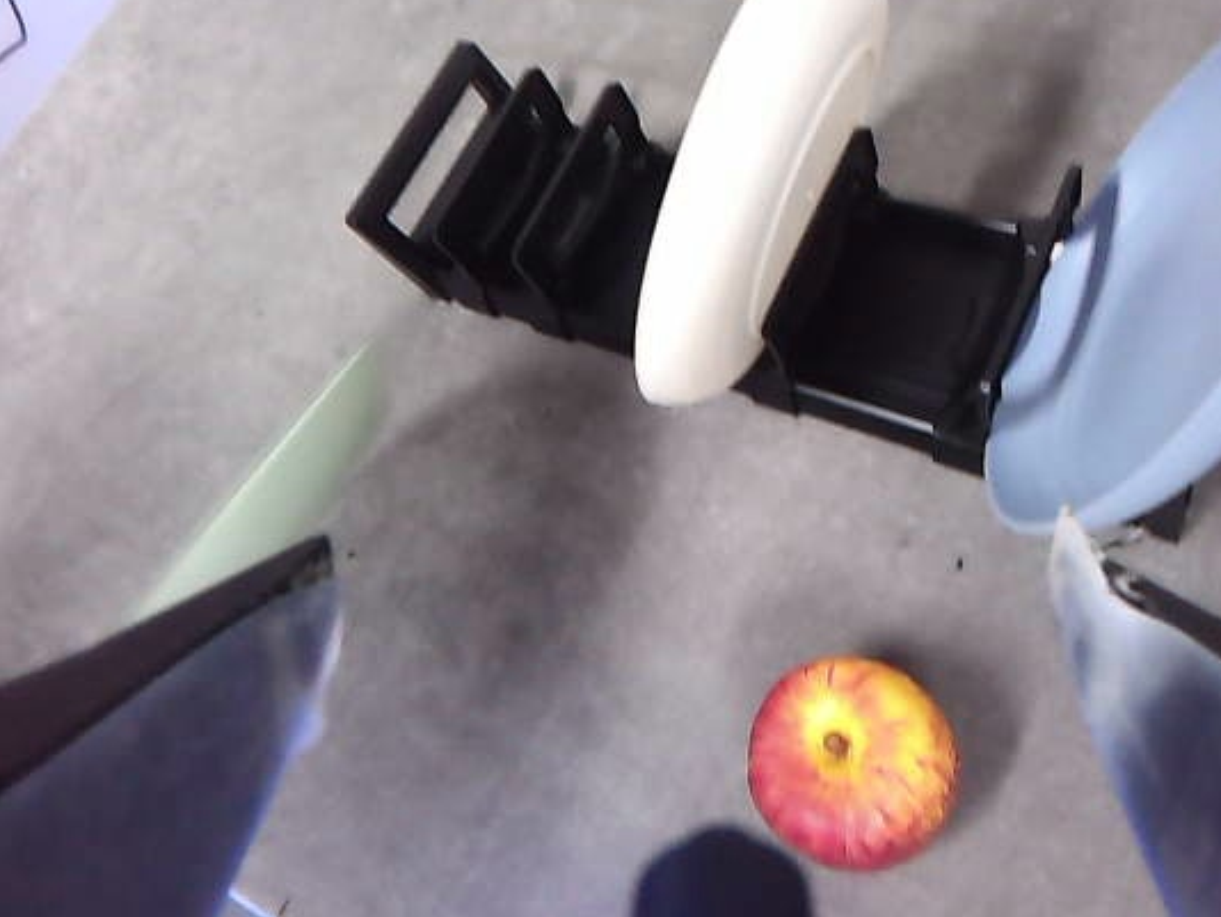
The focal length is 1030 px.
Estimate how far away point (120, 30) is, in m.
0.80
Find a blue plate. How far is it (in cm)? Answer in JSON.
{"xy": [1203, 273], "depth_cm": 35.9}
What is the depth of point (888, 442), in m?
0.46
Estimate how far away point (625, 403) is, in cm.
50.8
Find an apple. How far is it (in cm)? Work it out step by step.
Pixel: (854, 753)
Edges: (751, 752), (955, 774)
Apparent size = sqrt((955 - 751)^2 + (774 - 752)^2) = 205 px
Actual size: about 6.9 cm
Depth = focal length * actual size / apparent size = 1030 * 6.9 / 205 = 34.7 cm
